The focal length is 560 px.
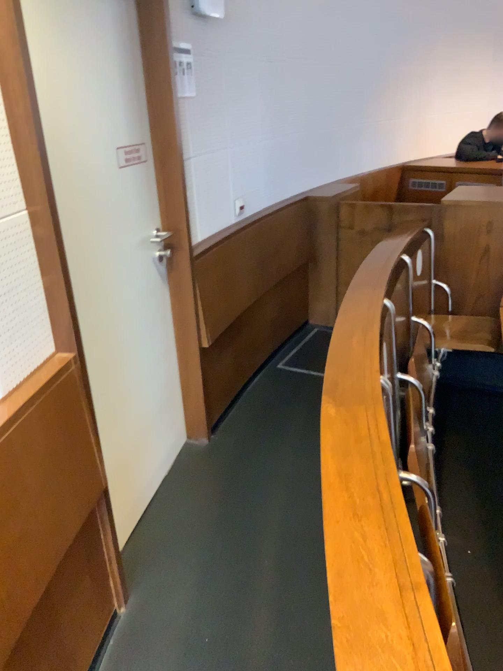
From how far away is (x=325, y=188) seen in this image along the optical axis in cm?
394

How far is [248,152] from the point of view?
2973mm

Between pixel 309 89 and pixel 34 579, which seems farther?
pixel 309 89

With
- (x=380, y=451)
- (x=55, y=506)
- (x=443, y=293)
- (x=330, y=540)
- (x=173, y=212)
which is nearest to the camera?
(x=330, y=540)

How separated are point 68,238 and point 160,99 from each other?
0.70 metres

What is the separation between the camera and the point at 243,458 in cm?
248

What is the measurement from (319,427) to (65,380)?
2.07 feet

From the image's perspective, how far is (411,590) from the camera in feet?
2.77

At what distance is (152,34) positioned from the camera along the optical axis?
192 centimetres

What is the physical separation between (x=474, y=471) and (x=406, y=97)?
3481 millimetres

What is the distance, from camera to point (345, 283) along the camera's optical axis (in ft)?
12.2

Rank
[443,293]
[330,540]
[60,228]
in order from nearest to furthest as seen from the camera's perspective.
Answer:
[330,540] → [60,228] → [443,293]

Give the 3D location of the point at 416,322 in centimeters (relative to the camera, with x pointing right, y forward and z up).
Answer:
(72, 245, 3)

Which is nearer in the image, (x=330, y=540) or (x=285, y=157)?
(x=330, y=540)

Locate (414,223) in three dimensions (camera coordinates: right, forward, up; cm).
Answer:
(94, 323, 60)

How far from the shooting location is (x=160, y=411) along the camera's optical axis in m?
2.33

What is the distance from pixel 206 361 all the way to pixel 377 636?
6.23 ft

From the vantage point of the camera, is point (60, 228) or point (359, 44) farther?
point (359, 44)

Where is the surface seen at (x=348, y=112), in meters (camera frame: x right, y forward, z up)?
(0.71, 4.08, 1.56)

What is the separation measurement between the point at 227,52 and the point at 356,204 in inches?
52.2

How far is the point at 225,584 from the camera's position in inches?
72.5

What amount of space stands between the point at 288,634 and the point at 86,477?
0.76 meters

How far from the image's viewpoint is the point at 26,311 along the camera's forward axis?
131 cm
